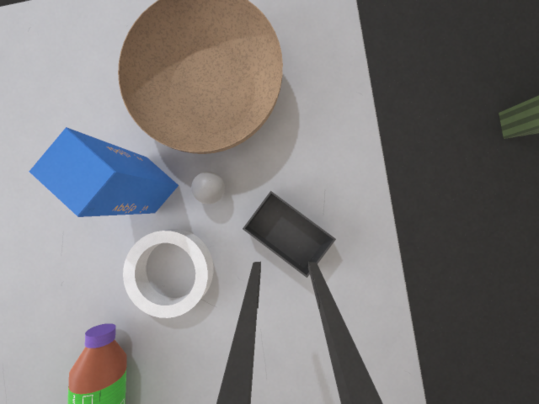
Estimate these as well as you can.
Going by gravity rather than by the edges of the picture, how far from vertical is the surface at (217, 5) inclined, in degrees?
Around 21°

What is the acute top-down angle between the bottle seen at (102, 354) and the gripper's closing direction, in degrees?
Around 89°

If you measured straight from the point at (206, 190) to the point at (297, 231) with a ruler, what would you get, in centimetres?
Around 12.3 centimeters

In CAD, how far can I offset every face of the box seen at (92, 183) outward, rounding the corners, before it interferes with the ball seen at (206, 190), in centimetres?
Around 2.6 centimeters

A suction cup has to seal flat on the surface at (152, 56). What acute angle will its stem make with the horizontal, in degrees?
Around 44°

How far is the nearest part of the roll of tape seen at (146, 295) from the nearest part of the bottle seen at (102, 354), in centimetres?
Around 3.8 centimeters

